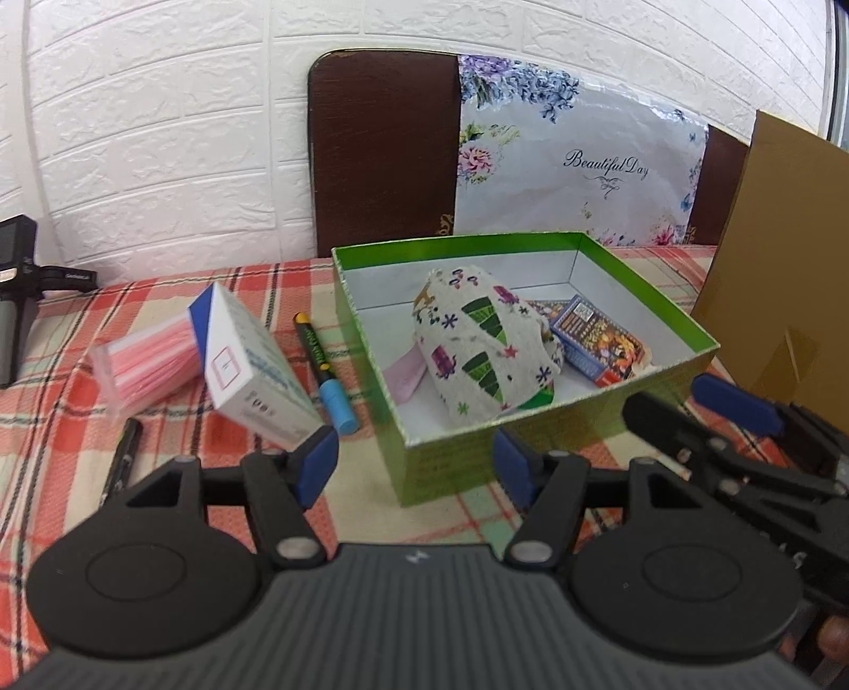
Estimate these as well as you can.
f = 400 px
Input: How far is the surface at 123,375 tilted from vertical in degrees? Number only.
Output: 79
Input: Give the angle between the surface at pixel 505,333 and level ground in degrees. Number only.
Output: 19
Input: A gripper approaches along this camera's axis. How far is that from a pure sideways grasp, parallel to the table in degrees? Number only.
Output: 39
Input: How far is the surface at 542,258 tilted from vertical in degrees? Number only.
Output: 3
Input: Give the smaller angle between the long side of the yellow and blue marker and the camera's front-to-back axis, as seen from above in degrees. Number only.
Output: 32
